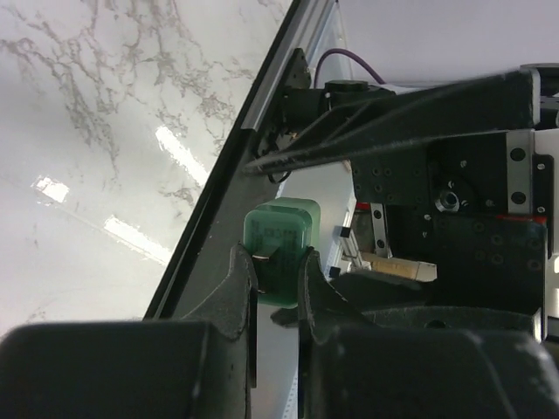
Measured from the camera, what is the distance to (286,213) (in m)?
0.138

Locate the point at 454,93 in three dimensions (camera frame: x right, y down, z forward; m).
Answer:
(0.069, -0.048, 0.138)

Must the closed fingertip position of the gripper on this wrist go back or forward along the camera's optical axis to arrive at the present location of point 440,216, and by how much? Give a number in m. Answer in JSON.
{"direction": "forward", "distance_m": 0.028}

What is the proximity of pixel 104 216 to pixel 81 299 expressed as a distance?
0.064 meters

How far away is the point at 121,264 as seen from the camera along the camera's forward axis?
286 millimetres

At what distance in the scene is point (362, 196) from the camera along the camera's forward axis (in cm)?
21.2

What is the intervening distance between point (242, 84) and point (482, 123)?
0.323 meters

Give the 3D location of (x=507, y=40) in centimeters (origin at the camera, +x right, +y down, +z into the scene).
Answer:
(41.7, -31.8, 63.2)

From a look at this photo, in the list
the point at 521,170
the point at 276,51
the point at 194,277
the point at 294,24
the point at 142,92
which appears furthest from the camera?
the point at 294,24

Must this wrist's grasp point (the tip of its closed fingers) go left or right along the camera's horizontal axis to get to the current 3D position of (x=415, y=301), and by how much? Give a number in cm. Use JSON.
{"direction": "right", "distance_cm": 6.8}

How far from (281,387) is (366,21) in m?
0.745

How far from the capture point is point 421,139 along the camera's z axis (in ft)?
0.478

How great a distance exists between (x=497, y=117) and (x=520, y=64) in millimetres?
699

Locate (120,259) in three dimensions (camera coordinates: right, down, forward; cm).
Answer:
(-13.7, 4.1, 28.3)

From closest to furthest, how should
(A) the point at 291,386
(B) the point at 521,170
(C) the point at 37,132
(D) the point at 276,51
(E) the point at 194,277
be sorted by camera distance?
(B) the point at 521,170 → (C) the point at 37,132 → (E) the point at 194,277 → (D) the point at 276,51 → (A) the point at 291,386

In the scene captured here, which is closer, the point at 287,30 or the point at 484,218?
the point at 484,218

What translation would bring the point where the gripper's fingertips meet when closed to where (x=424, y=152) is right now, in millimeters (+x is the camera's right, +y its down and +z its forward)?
(73, -48, 24)

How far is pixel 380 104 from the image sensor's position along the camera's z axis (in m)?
0.175

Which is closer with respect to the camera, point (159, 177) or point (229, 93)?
point (159, 177)

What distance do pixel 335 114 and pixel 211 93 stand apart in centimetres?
20.4

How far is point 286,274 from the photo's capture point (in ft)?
0.451

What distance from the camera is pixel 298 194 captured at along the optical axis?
0.608m

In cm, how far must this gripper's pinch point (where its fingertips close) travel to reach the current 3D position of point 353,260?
86.9

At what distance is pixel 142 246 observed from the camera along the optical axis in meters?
0.304

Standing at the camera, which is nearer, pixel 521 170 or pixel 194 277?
pixel 521 170

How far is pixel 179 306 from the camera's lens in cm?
36.0

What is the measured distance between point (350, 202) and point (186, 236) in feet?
2.166
